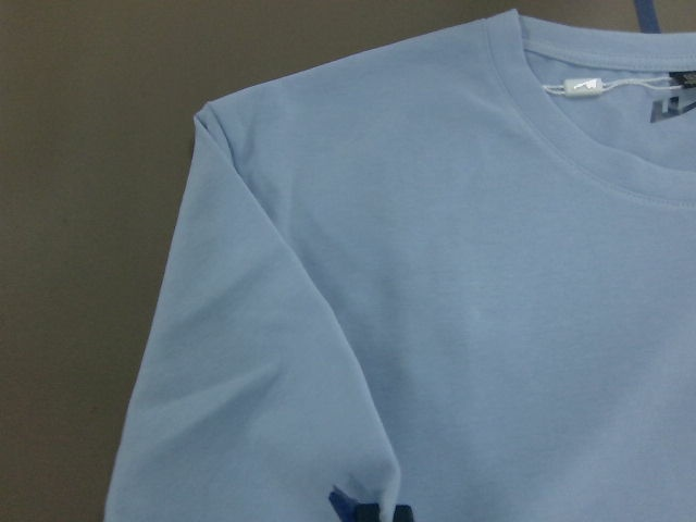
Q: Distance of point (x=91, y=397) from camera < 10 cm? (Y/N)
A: N
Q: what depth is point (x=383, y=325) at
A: The distance from the camera to point (x=383, y=325) is 21.9 cm.
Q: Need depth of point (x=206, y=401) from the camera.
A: The image puts point (x=206, y=401) at a depth of 21.1 cm.
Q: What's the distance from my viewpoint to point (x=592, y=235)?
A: The range from the camera to point (x=592, y=235) is 22.8 cm.
